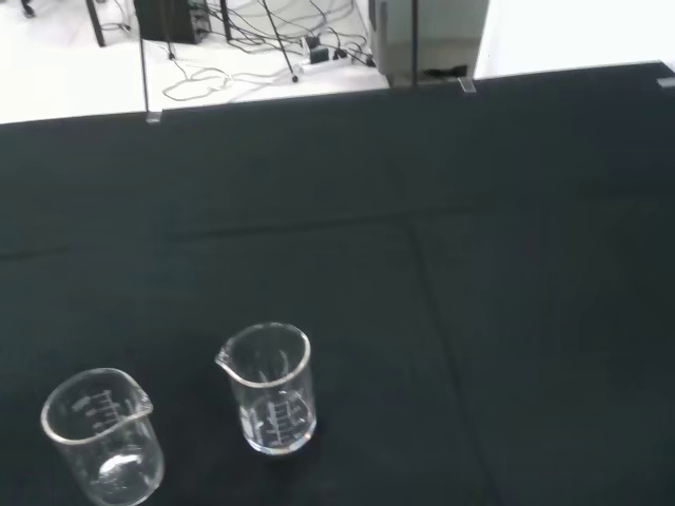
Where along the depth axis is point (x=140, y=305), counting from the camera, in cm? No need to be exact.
69cm
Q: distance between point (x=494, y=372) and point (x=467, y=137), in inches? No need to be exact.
17in
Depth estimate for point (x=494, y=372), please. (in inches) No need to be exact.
24in
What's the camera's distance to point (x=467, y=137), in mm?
920mm
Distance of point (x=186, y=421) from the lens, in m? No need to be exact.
0.57m
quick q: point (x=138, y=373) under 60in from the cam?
Yes
